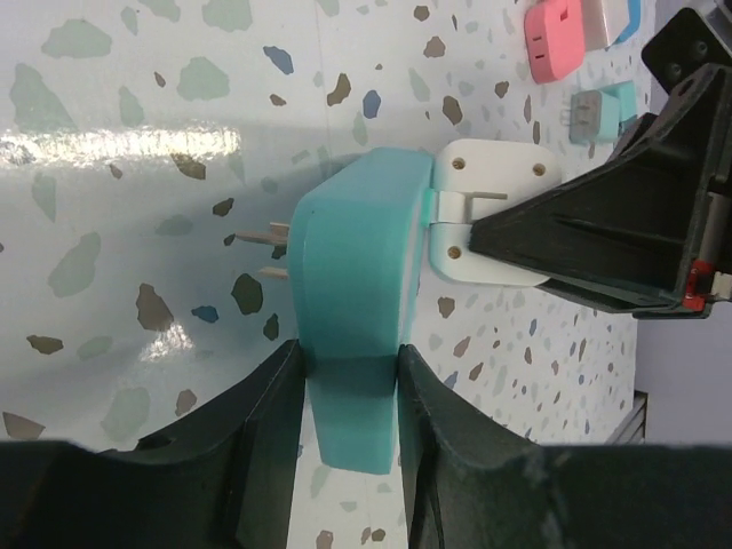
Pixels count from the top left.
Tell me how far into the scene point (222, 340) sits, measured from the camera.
19.3 cm.
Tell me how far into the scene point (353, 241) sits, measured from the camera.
11.2 cm.
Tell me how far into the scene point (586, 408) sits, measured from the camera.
51.3 cm.
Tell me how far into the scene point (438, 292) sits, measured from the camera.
29.5 cm.
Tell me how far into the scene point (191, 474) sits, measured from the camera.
5.3 cm.
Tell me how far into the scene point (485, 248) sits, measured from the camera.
18.2 cm.
